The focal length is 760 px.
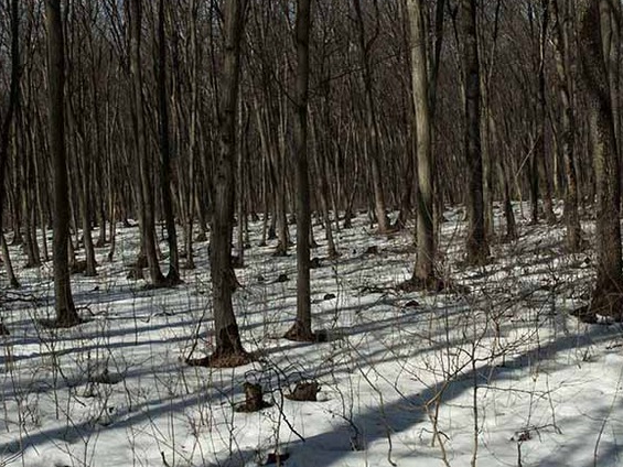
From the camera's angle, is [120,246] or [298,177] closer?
[298,177]

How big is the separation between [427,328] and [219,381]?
214cm

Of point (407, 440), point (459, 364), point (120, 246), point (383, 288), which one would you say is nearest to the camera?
point (407, 440)

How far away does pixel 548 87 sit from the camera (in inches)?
1251

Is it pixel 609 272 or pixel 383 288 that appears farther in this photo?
pixel 383 288

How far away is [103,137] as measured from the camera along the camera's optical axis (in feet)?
94.5

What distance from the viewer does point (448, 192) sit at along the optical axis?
35.8 meters

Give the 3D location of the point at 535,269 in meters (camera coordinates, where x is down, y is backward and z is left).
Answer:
(0.52, -10.87, -3.24)

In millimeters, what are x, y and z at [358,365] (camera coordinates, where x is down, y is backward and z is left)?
(1006, -5791, -364)

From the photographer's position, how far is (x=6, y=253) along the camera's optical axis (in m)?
13.4

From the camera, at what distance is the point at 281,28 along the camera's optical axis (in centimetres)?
1983

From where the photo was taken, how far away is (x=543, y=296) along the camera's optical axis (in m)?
8.36

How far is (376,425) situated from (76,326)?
186 inches

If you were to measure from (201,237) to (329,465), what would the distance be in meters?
17.5

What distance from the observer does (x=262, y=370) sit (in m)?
6.17

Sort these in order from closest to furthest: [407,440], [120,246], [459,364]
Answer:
[407,440]
[459,364]
[120,246]

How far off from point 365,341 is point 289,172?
56.5 feet

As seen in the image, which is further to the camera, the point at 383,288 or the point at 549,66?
the point at 549,66

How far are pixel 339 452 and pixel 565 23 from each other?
57.1 ft

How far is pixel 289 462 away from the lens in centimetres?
431

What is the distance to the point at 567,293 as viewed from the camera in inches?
329

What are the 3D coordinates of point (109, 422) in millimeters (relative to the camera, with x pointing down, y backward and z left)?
(1240, -5047, 1318)

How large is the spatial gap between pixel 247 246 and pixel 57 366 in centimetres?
1362
